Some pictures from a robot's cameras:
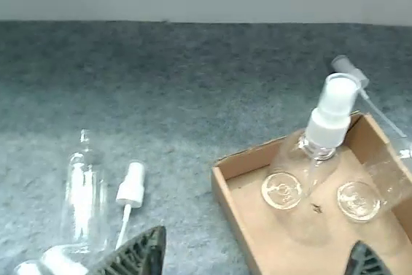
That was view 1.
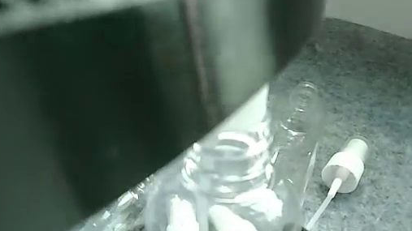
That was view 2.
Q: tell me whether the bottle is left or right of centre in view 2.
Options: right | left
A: right
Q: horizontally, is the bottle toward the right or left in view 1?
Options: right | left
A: right
